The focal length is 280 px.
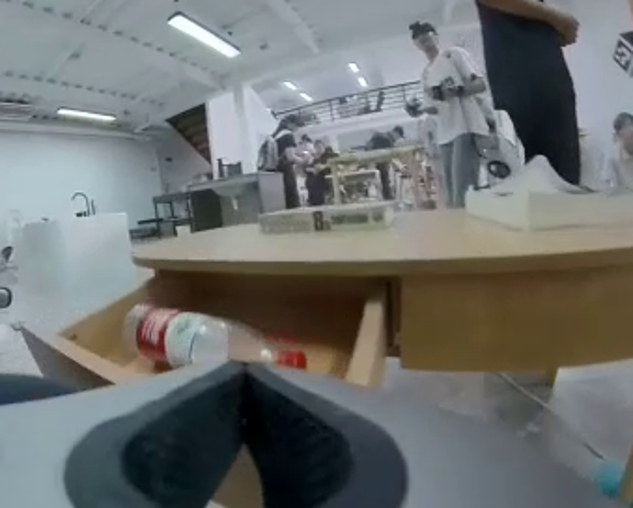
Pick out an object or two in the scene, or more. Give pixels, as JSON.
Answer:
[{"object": "bottle", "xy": [191, 337]}]

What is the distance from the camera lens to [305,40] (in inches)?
131.39

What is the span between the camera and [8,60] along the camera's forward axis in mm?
1753

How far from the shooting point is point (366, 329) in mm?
228

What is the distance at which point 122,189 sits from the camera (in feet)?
16.084

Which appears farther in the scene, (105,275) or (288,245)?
(105,275)

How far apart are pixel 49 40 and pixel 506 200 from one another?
4.497 meters

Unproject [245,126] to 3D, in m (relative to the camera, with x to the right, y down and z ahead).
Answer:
(-1.165, -2.220, 4.452)

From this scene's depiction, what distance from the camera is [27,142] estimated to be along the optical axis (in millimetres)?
3141

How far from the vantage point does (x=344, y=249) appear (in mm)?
331

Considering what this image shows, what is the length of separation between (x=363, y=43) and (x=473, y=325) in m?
4.611

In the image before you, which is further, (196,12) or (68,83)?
(68,83)

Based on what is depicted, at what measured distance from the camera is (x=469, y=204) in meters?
0.543

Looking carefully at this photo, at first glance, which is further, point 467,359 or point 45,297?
point 45,297

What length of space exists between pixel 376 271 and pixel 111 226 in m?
2.722

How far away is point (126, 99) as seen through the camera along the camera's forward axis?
4066mm

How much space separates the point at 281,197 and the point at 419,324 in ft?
7.688

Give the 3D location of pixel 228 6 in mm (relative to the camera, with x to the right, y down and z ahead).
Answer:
(-891, -2945, 2501)
